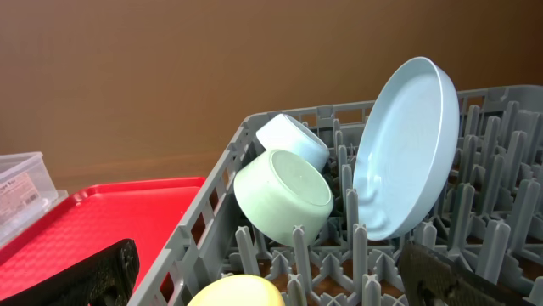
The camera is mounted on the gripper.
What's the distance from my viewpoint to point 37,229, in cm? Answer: 46.2 cm
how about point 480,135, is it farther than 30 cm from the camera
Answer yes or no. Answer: yes
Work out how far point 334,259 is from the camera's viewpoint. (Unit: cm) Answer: 28.7 cm
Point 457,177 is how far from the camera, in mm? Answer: 385 mm
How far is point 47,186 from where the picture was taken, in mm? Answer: 533 mm
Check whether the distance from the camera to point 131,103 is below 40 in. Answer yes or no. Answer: yes
